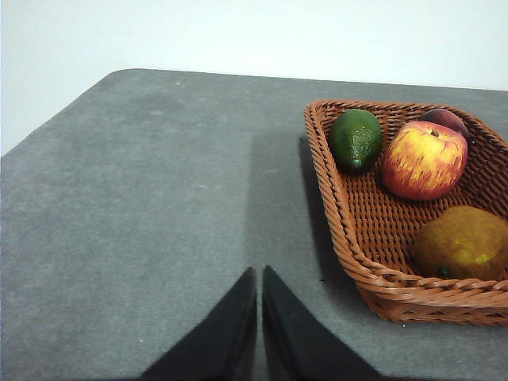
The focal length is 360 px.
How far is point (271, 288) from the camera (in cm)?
10.4
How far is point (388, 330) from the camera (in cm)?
24.1
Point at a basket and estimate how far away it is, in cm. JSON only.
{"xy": [349, 231], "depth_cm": 22.8}
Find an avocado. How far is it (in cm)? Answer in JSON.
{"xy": [356, 140], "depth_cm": 35.8}
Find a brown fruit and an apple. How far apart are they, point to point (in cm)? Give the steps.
Brown fruit: at (463, 243), depth ≈ 24.0 cm
Apple: at (425, 158), depth ≈ 31.1 cm
Offset across the image ≈ 6.3 cm
Depth offset = 31.1 - 24.0 = 7.1 cm
Distance = sqrt(offset across the image^2 + depth offset^2) = sqrt(6.3^2 + 7.1^2) = 9.5 cm
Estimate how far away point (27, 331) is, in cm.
22.3
